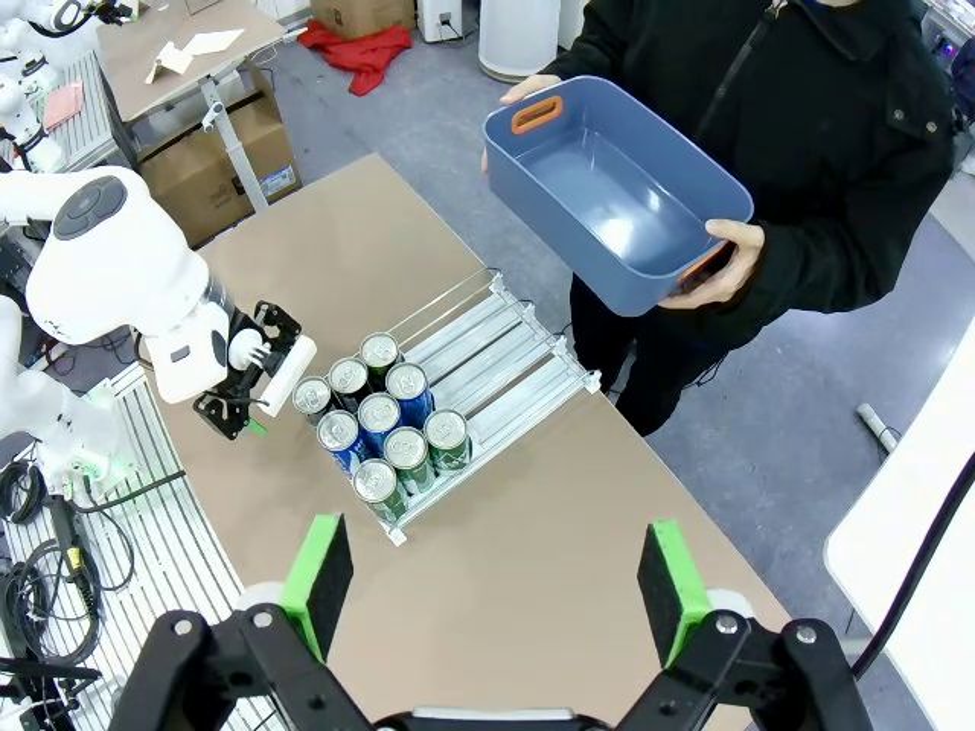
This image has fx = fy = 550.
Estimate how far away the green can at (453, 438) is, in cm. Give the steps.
True span ≈ 4.8 cm
Opposite edges: (429, 445), (469, 435)
Apparent span = √((469 - 429)² + (445 - 435)²) = 41 px
Depth = focal length · true span / apparent span = 550 · 4.8 / 41 = 64.4 cm
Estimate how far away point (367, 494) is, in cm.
61.0
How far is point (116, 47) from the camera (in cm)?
147.4
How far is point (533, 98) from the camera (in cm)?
61.6
